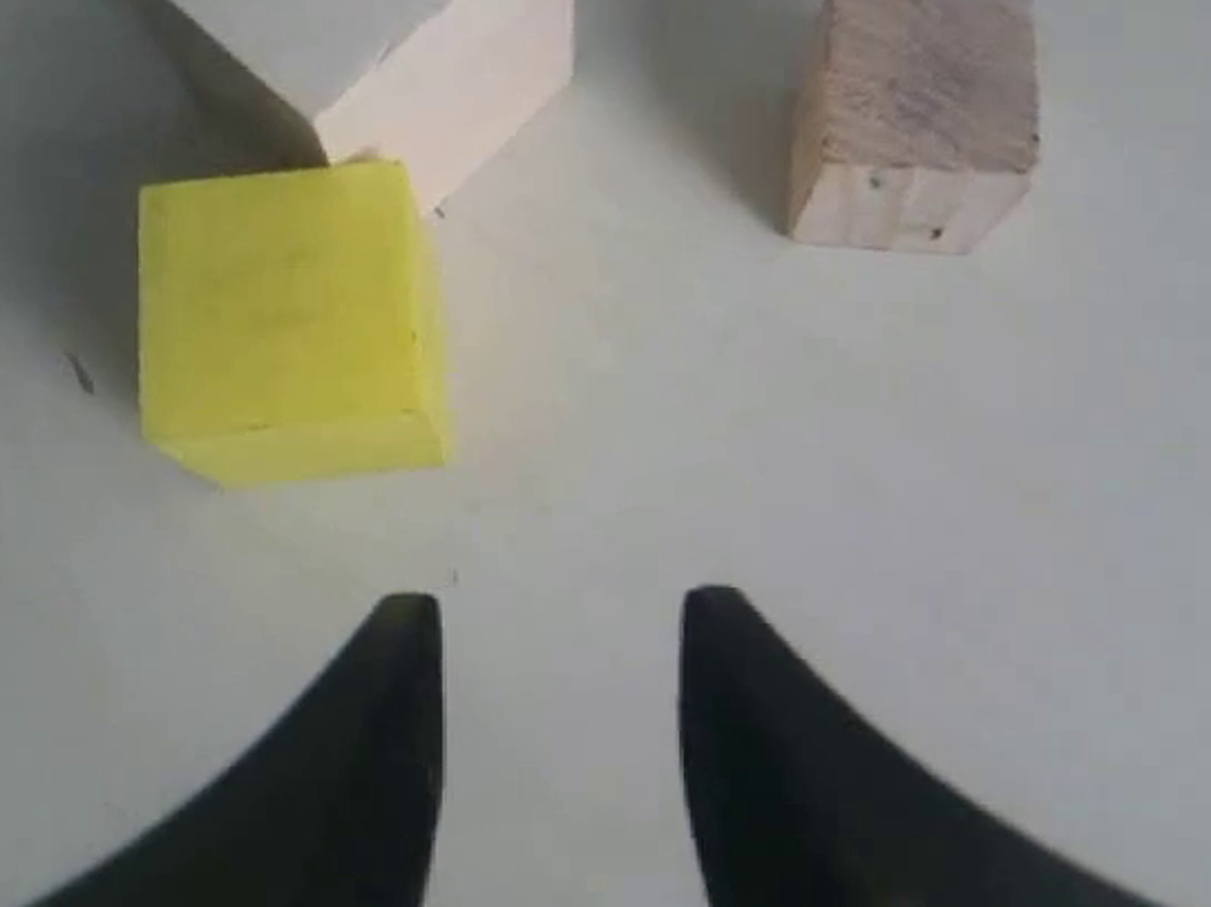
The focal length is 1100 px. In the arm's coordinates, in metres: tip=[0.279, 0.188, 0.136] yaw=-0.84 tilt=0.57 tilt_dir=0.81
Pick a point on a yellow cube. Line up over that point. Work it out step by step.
Yellow cube: pixel (291, 318)
Where the gripper would land: (570, 637)
Error right in the picture ≈ -0.060 m
Error up in the picture ≈ 0.067 m
Picture right, in the arm's axes = (cos(yaw), sin(yaw)) = (cos(-0.84), sin(-0.84)) = (0.667, -0.745)
Picture up, in the arm's axes = (-sin(yaw), cos(yaw)) = (0.745, 0.667)
Move = error right * picture right + error up * picture up = -0.060 * (0.667, -0.745) + 0.067 * (0.745, 0.667) = (0.010, 0.089) m
New position = tip + move = (0.279, 0.188) + (0.010, 0.089) = (0.289, 0.277) m
Distance to move = sqrt(0.010^2 + 0.089^2) = 0.090 m
Lined up before moving (within 0.02 m)? 0.090 >= 0.02, so no
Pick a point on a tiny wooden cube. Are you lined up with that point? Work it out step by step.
Tiny wooden cube: pixel (917, 117)
Where the gripper would land: (570, 637)
Error right in the picture ≈ 0.080 m
Error up in the picture ≈ 0.121 m
Picture right, in the arm's axes = (cos(yaw), sin(yaw)) = (cos(-0.84), sin(-0.84)) = (0.667, -0.745)
Picture up, in the arm's axes = (-sin(yaw), cos(yaw)) = (0.745, 0.667)
Move = error right * picture right + error up * picture up = 0.080 * (0.667, -0.745) + 0.121 * (0.745, 0.667) = (0.144, 0.021) m
New position = tip + move = (0.279, 0.188) + (0.144, 0.021) = (0.423, 0.209) m
Distance to move = sqrt(0.144^2 + 0.021^2) = 0.146 m
Lined up (within 0.02 m)? 0.146 >= 0.02, so no
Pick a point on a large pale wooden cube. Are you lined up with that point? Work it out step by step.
Large pale wooden cube: pixel (380, 16)
Where the gripper would land: (570, 637)
Error right in the picture ≈ -0.040 m
Error up in the picture ≈ 0.129 m
Picture right, in the arm's axes = (cos(yaw), sin(yaw)) = (cos(-0.84), sin(-0.84)) = (0.667, -0.745)
Picture up, in the arm's axes = (-sin(yaw), cos(yaw)) = (0.745, 0.667)
Move = error right * picture right + error up * picture up = -0.040 * (0.667, -0.745) + 0.129 * (0.745, 0.667) = (0.069, 0.116) m
New position = tip + move = (0.279, 0.188) + (0.069, 0.116) = (0.348, 0.304) m
Distance to move = sqrt(0.069^2 + 0.116^2) = 0.135 m
Lined up (within 0.02 m)? 0.135 >= 0.02, so no
